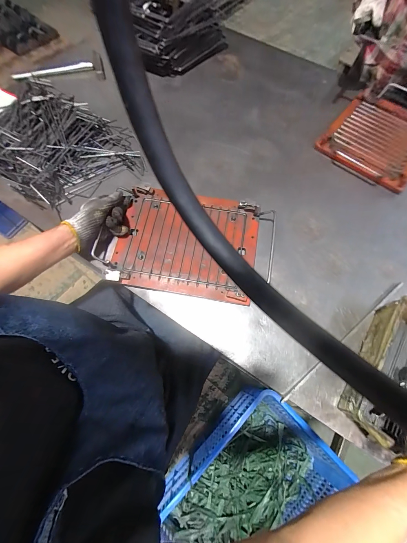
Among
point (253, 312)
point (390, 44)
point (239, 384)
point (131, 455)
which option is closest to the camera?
point (131, 455)

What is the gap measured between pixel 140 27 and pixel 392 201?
810mm

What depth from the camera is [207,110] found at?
0.699 m

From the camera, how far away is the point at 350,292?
0.510m

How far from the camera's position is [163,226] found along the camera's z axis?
0.544 metres

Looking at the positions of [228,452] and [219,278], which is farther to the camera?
[228,452]

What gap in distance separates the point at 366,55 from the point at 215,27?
474 millimetres

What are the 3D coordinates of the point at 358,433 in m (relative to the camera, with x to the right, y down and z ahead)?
(0.270, 0.282, 0.421)

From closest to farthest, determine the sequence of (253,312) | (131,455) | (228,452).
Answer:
1. (131,455)
2. (253,312)
3. (228,452)

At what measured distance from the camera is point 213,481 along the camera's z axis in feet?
2.893

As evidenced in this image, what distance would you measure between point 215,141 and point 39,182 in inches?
17.51

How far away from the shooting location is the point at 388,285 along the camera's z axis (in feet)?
1.696

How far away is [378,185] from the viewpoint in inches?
23.92

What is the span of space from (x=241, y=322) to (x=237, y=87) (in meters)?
0.726

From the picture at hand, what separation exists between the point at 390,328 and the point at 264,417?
80.2 centimetres

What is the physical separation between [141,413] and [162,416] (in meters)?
0.040

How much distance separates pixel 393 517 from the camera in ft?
0.841

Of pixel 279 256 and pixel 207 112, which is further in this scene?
pixel 207 112

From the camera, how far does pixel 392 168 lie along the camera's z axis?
0.620 metres

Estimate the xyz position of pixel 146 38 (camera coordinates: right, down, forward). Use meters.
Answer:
(-0.158, -0.643, 0.667)

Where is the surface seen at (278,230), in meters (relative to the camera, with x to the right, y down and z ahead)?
(0.169, -0.092, 0.545)

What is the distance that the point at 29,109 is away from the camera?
24.90 inches

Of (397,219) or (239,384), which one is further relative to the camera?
(239,384)
